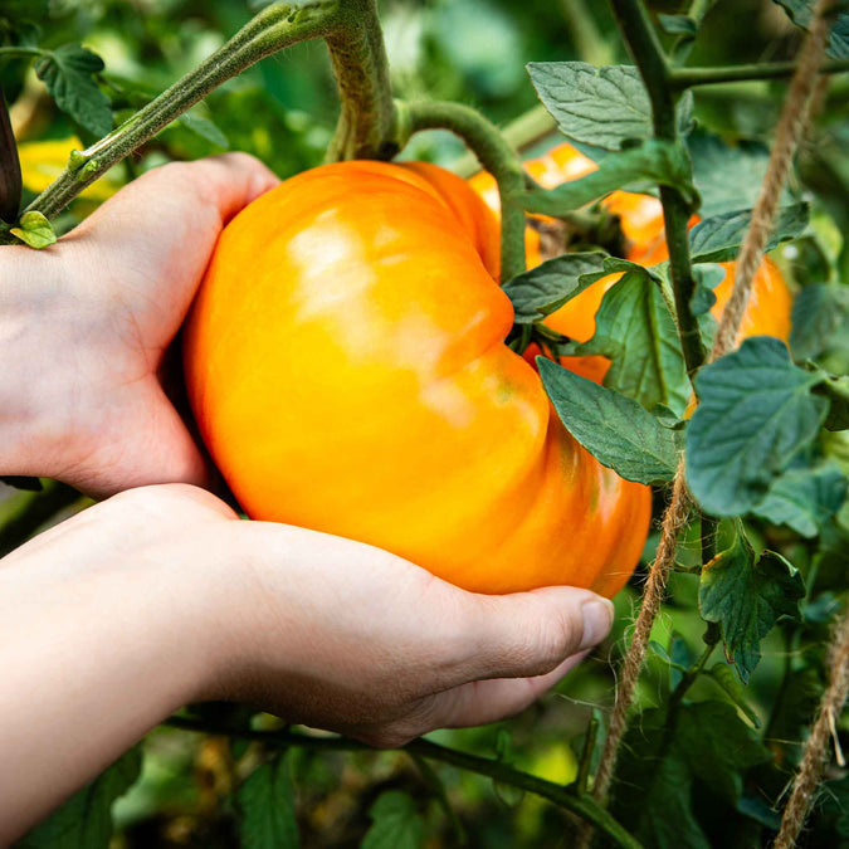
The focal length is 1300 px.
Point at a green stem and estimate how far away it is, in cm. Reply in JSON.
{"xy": [489, 162], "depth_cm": 39.9}
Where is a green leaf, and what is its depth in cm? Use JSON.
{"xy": [749, 424], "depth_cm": 27.9}
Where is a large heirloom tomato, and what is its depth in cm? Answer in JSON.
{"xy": [396, 385], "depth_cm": 33.4}
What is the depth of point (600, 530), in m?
0.366
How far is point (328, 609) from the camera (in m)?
0.334
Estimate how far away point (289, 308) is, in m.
0.341
